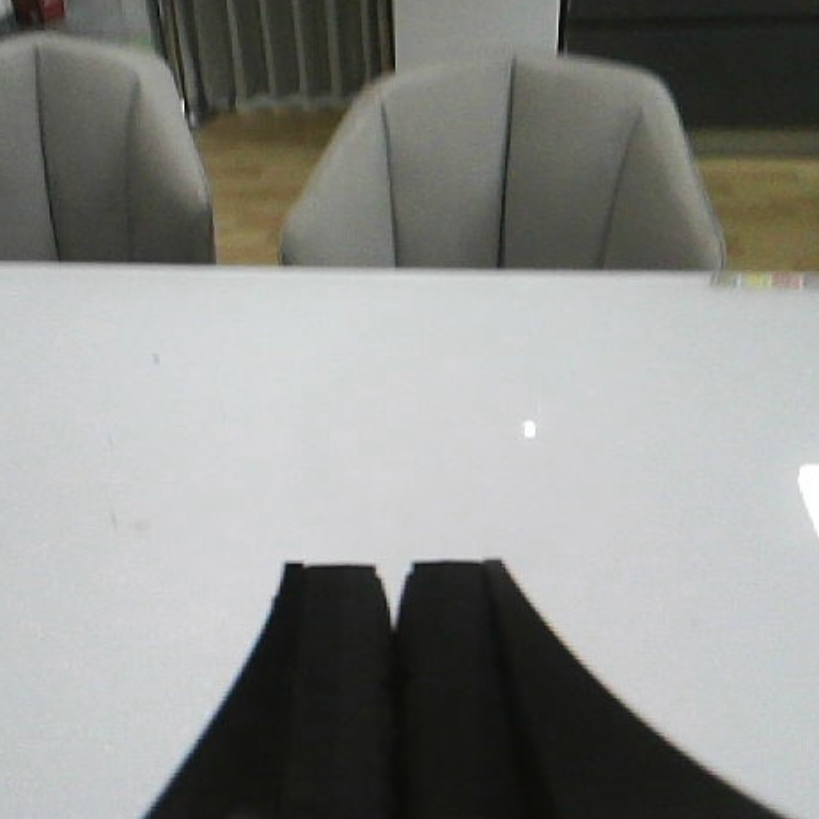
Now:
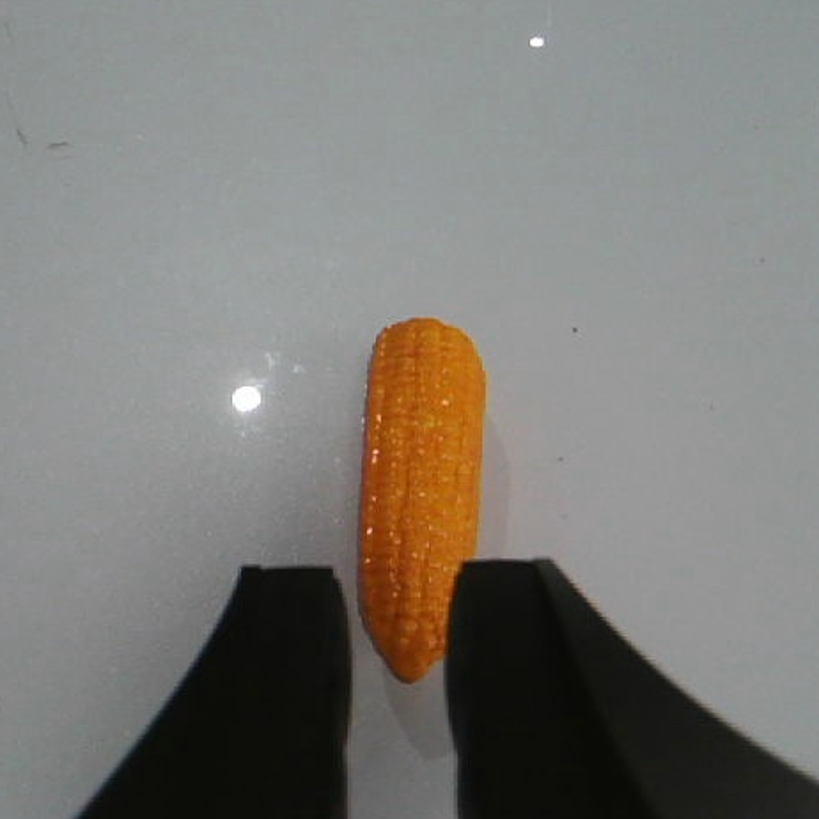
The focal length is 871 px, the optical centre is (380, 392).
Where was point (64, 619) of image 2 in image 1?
out of view
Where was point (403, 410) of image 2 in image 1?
hidden
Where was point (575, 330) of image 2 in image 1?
hidden
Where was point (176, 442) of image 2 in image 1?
hidden
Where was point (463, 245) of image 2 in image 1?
hidden
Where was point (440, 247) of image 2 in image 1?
hidden
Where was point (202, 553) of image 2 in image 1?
out of view
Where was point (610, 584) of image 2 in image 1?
out of view
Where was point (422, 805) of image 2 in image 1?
out of view
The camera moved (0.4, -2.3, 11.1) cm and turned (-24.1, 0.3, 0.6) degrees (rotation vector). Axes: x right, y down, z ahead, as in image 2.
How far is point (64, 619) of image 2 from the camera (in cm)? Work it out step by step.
Match in image 1: out of view, so can't triangulate
Estimated depth ~ 32.1 cm
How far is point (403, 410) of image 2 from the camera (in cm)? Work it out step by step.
Match in image 1: hidden, so can't triangulate
Estimated depth ~ 31.4 cm
